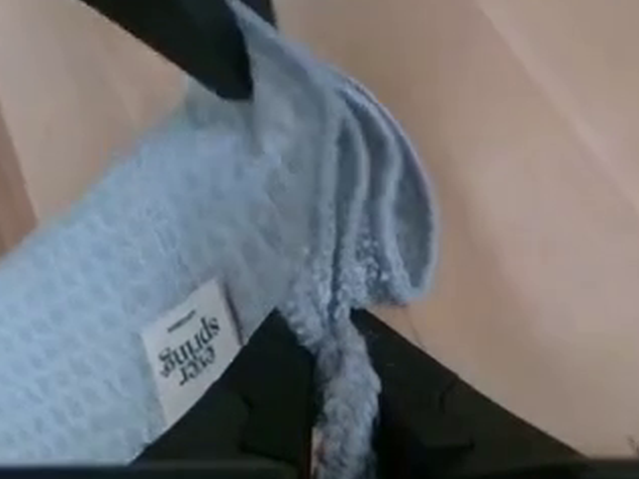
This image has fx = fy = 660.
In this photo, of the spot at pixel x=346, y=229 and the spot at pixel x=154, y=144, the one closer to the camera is the spot at pixel x=346, y=229.
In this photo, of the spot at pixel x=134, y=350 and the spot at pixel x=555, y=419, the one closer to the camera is the spot at pixel x=555, y=419.
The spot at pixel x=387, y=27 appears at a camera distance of 149 millimeters.
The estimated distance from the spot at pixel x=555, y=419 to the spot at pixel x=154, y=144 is 106 millimeters.
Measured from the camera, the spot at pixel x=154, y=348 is 152 millimeters away.
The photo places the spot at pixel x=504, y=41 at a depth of 137 millimeters.
